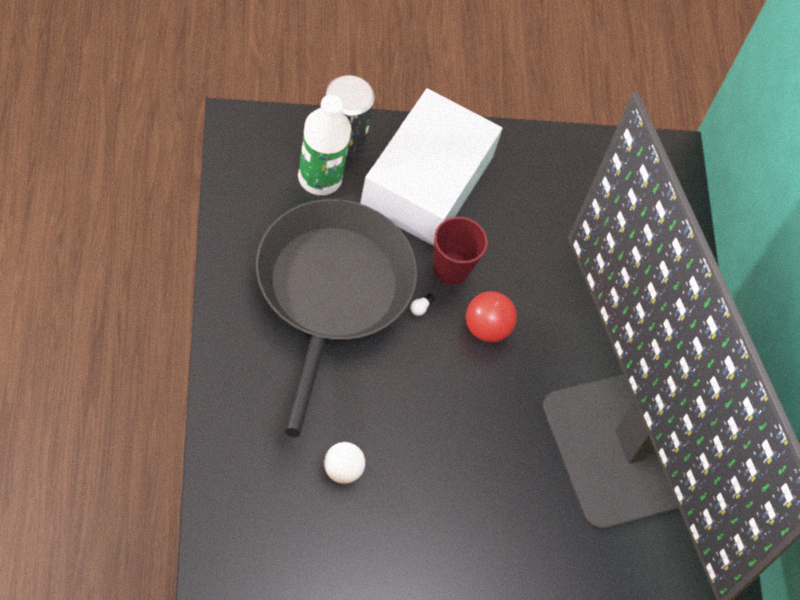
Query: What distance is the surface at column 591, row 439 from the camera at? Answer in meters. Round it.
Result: 2.2 m
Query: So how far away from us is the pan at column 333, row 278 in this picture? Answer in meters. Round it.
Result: 2.3 m
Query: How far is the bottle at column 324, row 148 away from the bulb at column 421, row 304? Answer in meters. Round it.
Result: 0.3 m
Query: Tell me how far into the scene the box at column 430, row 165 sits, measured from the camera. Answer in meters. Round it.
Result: 2.3 m
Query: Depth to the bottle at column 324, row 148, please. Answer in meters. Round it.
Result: 2.2 m
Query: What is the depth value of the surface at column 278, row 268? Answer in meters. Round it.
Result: 2.3 m
